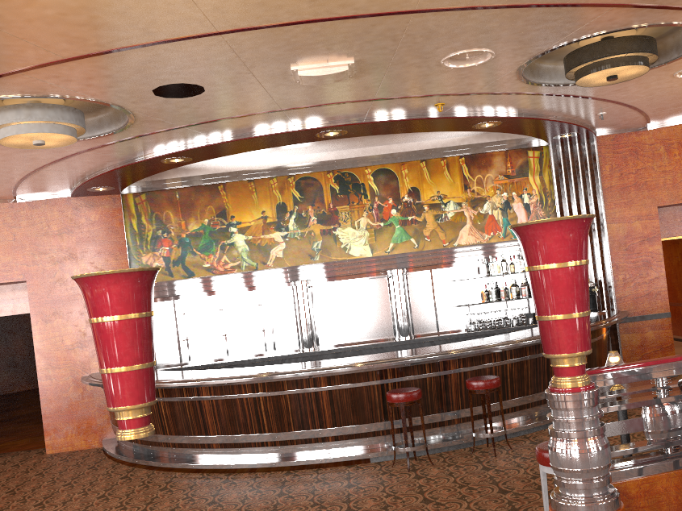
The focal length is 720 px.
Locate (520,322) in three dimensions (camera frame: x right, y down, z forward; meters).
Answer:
(2.64, 0.99, 10.42)

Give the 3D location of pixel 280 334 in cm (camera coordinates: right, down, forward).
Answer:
(-89, 118, 1061)

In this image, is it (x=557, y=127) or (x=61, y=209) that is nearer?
(x=557, y=127)

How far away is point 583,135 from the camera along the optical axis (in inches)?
389

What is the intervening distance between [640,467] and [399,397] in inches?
137

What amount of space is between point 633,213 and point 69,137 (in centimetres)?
754

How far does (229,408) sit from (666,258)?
32.7ft

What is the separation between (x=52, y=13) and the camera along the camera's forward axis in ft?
13.9

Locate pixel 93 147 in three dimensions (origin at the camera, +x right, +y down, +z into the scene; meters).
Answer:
(-2.61, -1.13, 7.69)

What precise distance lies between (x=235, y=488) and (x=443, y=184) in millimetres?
5435

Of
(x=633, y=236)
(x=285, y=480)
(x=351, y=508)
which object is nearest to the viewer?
(x=351, y=508)

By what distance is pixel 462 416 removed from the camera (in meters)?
7.59

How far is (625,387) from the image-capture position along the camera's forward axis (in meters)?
4.61

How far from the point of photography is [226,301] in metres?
10.6

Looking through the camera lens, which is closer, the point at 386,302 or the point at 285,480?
the point at 285,480

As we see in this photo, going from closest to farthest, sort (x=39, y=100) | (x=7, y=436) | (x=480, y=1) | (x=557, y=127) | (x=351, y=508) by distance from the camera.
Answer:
(x=480, y=1)
(x=351, y=508)
(x=39, y=100)
(x=557, y=127)
(x=7, y=436)

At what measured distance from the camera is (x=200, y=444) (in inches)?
314

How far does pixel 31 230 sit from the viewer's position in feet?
33.6

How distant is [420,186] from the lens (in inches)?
412

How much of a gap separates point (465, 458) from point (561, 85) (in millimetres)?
3869

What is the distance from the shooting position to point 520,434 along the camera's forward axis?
7657 millimetres

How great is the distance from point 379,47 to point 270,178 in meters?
5.22
